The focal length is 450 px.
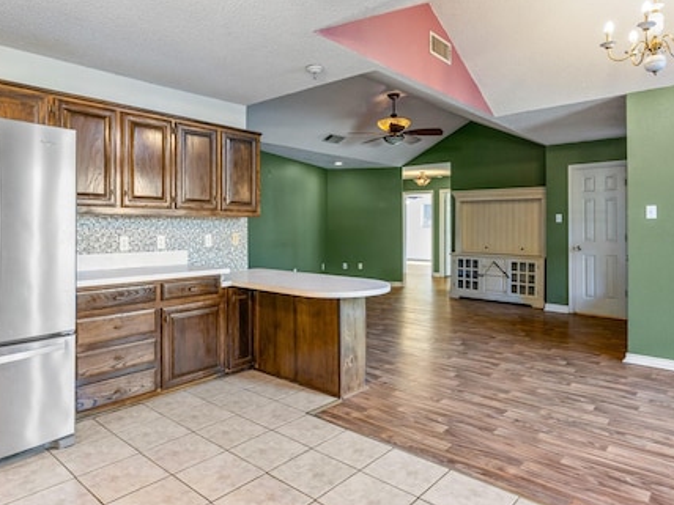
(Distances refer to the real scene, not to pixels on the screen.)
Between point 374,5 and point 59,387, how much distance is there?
269 cm

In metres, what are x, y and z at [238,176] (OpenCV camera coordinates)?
(-0.87, -0.67, 3.87)

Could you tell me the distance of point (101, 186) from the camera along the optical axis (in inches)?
117

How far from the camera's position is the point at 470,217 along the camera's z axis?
7683mm

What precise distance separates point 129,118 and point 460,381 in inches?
126

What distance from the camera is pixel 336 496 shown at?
2102 millimetres

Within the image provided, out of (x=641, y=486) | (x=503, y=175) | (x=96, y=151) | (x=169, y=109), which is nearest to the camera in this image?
(x=641, y=486)

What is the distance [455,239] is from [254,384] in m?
5.30

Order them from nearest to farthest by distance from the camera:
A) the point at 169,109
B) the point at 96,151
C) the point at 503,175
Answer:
the point at 96,151, the point at 169,109, the point at 503,175

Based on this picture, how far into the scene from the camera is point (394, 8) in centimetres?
248

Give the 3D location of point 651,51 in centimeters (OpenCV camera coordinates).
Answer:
(213, -138, 307)

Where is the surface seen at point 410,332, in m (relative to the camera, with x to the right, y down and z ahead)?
(0.83, 0.90, 5.26)

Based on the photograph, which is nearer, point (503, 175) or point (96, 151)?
point (96, 151)

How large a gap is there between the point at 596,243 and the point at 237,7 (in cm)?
586

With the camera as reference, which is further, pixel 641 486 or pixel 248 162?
pixel 248 162

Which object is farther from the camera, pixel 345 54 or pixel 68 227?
pixel 345 54

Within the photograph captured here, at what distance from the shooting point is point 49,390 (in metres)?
2.40

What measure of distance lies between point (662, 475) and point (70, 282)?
10.6 ft

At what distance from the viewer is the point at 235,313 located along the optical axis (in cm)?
366

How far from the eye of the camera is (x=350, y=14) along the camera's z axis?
2451mm

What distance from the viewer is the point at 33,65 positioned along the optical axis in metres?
2.83

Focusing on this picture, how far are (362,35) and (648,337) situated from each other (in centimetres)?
361

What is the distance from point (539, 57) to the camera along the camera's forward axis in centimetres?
420
